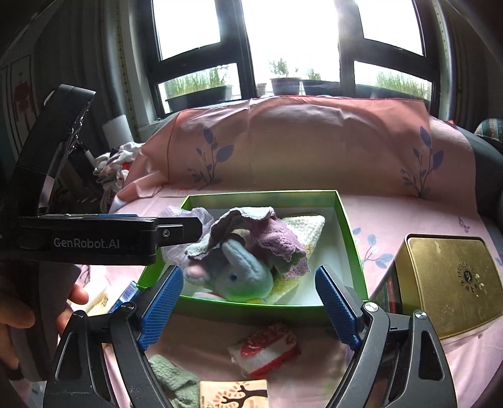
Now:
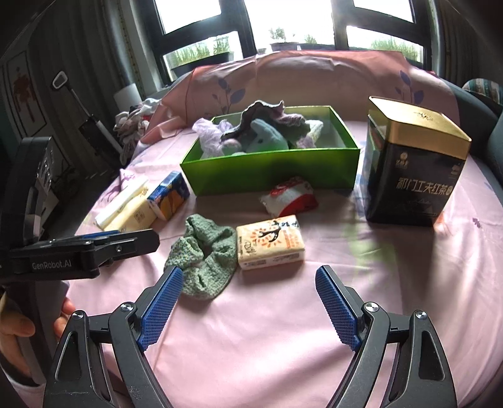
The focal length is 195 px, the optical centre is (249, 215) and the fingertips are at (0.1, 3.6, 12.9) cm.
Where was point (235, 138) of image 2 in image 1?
[201, 264]
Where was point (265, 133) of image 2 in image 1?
[240, 269]
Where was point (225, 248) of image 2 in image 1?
[188, 401]
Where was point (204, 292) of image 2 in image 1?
out of view
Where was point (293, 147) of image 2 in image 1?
[279, 282]
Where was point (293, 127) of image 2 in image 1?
[280, 258]
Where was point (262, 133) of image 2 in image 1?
[237, 267]
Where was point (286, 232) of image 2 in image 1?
[252, 403]
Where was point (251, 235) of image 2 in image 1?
[214, 399]
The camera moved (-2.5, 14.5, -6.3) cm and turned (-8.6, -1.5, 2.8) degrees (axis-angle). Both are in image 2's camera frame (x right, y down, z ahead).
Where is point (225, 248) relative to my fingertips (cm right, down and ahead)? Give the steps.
In image 1: (188, 401)
Lens distortion: too large to triangulate
Depth ≈ 22.2 cm
Right of the camera ≈ -2.8 cm
Down from the camera ≈ 3.9 cm
Offset = (right, down, depth) - fingertips = (-2.8, 3.9, 22.2) - (0.1, 3.6, 12.9) = (-2.9, 0.3, 9.3) cm
If I closed now, would that point be between the fingertips? no
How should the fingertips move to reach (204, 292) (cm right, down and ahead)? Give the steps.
In image 1: out of view, so can't triangulate
Depth ≈ 18.6 cm
Right of the camera ≈ -4.7 cm
Down from the camera ≈ 8.0 cm
Offset = (right, down, depth) - fingertips = (-4.7, 8.0, 18.6) - (0.1, 3.6, 12.9) = (-4.8, 4.4, 5.7) cm
If I closed now, would that point be between the fingertips? no
